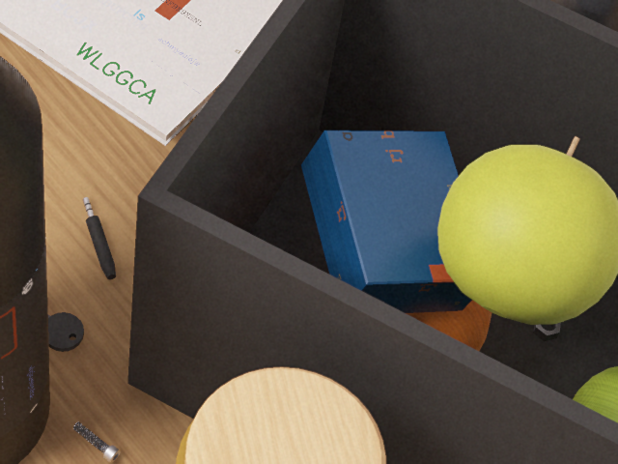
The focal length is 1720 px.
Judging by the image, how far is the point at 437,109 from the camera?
2.956ft

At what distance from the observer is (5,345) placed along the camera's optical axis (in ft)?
2.416

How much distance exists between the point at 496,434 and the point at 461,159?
23.0 cm

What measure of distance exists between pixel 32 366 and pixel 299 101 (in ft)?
0.680

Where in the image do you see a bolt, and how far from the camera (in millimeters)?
(98, 443), 844 millimeters

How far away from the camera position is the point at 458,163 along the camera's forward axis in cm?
92.7

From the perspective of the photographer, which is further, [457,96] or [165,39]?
[165,39]

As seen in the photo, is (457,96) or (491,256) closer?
(491,256)

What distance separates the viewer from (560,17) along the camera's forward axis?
809mm

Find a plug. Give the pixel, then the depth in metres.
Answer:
[99, 242], 0.904 metres

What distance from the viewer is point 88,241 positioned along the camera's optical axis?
913mm

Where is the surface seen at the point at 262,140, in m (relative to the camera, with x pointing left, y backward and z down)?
(0.023, -0.850, -0.045)

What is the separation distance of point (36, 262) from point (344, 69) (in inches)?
10.18

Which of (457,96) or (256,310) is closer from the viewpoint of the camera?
(256,310)

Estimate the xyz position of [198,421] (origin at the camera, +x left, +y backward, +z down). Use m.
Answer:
(0.045, -0.693, 0.077)

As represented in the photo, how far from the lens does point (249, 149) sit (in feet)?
2.738

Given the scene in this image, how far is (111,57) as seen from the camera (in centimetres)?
96.8

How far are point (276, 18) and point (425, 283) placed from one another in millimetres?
139

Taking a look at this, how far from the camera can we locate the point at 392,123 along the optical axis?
92.8 centimetres
